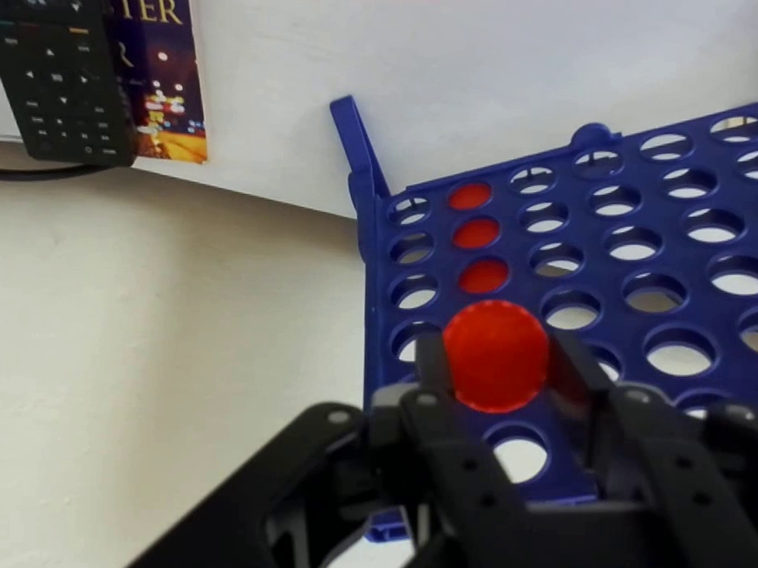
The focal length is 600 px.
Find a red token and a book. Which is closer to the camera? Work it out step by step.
Red token: pixel (494, 355), depth ≈ 16.1 cm
Book: pixel (163, 50), depth ≈ 29.8 cm
Comparison: 16.1 < 29.8
Closer to the camera: red token
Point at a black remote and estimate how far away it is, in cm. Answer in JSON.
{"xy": [50, 82], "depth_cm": 28.1}
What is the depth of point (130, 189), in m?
0.41
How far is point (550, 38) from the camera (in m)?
0.33
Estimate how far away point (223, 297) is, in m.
0.40
